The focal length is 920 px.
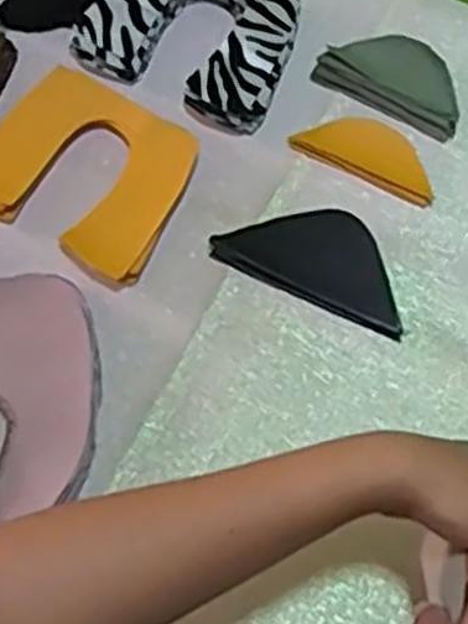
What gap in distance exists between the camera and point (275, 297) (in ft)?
2.12

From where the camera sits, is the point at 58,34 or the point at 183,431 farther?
the point at 58,34

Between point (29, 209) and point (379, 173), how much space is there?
25.7 cm

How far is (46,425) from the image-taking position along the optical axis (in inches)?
23.84

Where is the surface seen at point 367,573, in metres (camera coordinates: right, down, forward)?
(0.085, 0.165, 0.584)

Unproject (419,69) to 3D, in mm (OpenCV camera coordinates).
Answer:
(143, -187, 694)

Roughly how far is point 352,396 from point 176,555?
255mm

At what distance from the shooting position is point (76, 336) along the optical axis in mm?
623

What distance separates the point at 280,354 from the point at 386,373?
2.93 inches

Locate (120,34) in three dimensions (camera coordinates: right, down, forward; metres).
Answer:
(-0.087, -0.215, 0.711)

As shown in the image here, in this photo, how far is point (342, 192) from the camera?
0.67m

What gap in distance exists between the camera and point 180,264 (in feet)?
2.21

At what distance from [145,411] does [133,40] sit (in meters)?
0.29

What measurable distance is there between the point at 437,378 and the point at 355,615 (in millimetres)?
165

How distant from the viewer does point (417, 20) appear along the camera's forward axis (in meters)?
0.75

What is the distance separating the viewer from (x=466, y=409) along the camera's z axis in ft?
2.04

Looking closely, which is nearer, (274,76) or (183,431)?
(183,431)

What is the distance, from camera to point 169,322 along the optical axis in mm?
658

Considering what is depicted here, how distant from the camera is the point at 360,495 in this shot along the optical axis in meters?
0.42

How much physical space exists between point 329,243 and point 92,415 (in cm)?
20.3
